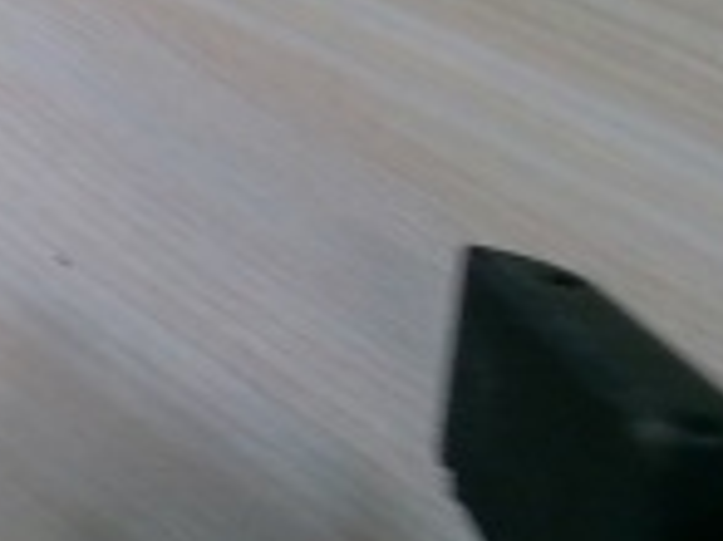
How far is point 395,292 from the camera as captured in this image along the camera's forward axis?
13.9 cm

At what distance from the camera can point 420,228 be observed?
0.471 ft

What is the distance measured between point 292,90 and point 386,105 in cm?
1.3

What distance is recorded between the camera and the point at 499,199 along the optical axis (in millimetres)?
147

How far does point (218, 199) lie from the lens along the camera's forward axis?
0.141 meters

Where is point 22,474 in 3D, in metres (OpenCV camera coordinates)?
(-0.039, 0.024, 0.120)

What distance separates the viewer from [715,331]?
0.470ft

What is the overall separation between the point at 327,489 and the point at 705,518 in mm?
59

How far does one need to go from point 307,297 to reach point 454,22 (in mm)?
49

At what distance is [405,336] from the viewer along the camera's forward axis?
0.136m

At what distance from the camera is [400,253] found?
141 mm

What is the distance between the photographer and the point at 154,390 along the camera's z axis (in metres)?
0.128

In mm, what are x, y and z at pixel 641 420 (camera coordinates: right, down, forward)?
(17, 9, 73)

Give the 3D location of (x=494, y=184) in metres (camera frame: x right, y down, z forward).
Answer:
(0.016, -0.011, 0.148)

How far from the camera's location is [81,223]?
13.6 cm
